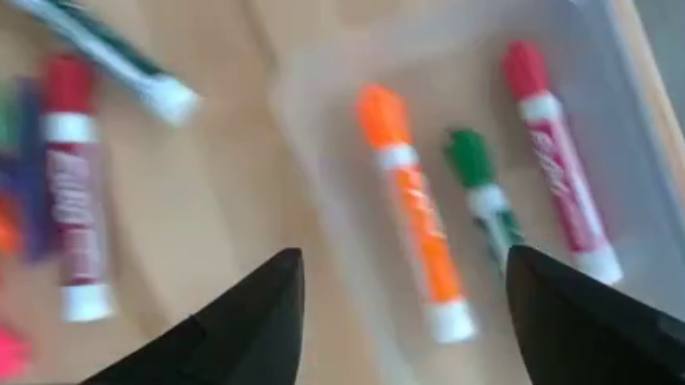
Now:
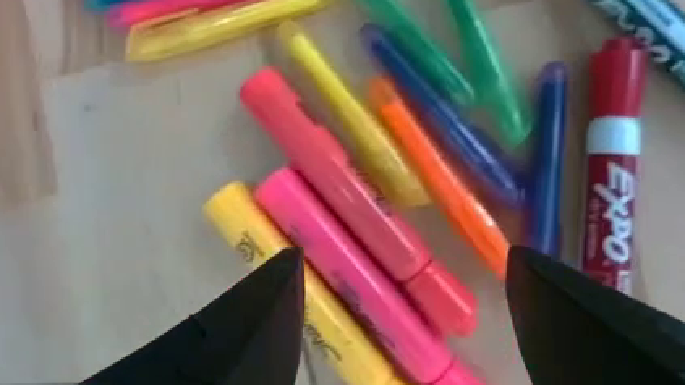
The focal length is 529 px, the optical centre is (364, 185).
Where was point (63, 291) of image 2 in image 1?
out of view
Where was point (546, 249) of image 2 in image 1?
[34, 220]
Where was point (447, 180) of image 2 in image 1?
out of view
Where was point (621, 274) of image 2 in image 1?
[72, 232]
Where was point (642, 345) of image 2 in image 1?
on the gripper
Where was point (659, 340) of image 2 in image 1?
on the gripper
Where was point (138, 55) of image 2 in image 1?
out of view
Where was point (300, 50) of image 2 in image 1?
out of view
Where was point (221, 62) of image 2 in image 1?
out of view
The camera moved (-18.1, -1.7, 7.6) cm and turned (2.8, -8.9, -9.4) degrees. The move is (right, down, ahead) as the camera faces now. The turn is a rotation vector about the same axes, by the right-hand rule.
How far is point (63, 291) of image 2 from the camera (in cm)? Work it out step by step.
Match in image 1: out of view, so can't triangulate
Estimated depth ≈ 21.5 cm
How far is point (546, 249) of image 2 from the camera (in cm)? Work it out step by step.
Match in image 1: (34, 220)
Lens distortion: small
Corrected for the turn = (34, 220) rotated by (-2.8, 8.9, 9.4) degrees = (135, 198)
Parallax in x = 135 - 546 = -411 px
Pixels from centre = 135 - 364 = -229 px
Depth = (focal length · move right - pixels from centre · move ahead) / parallax = (529 · (-18.1) - (-229) · 7.6) / (-411) = (-9574.9 - (-1740.4)) / (-411) = -7834.5 / (-411) = 19.1 cm
